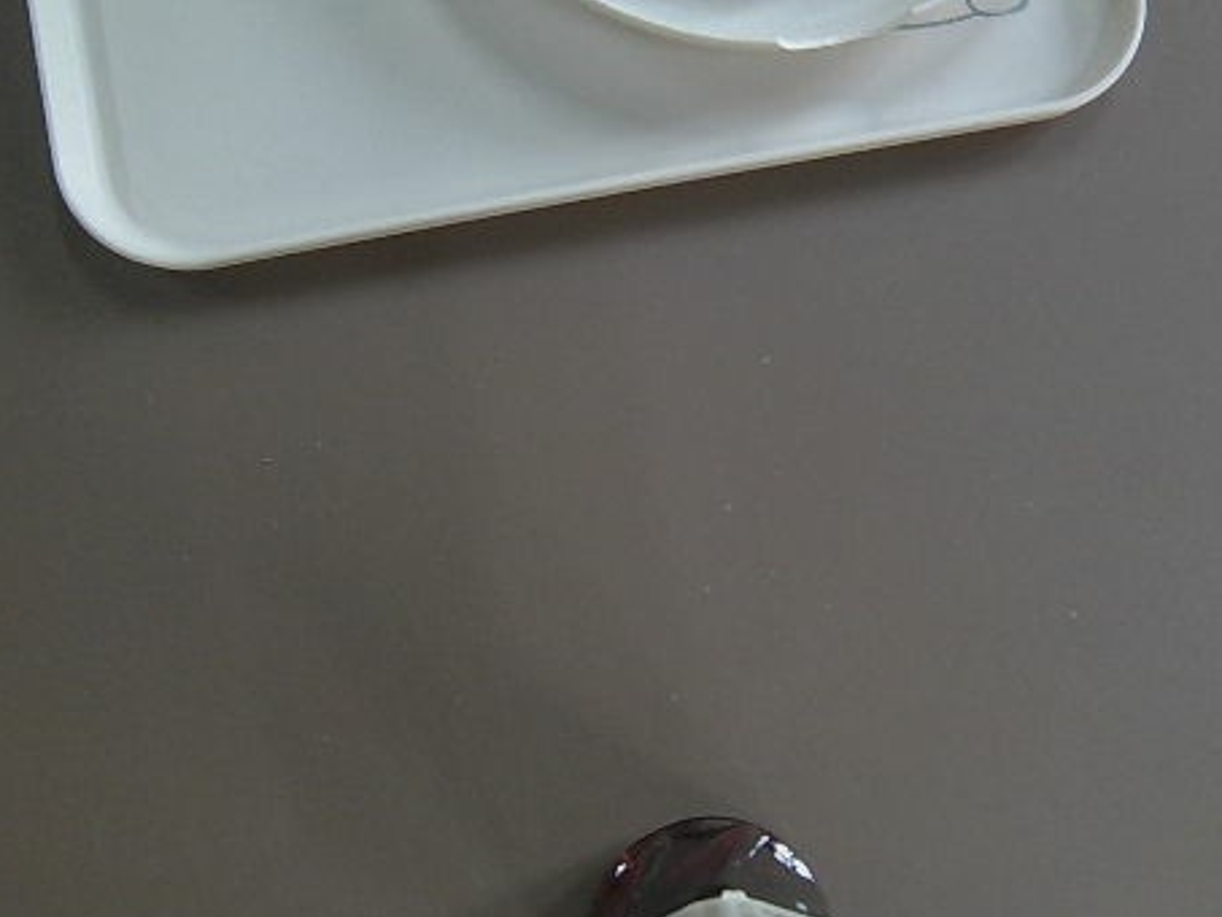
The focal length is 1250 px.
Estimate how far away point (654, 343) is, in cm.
35.5
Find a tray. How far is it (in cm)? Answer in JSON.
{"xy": [292, 60], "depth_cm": 35.4}
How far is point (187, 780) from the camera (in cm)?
33.7
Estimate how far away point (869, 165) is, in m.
0.363
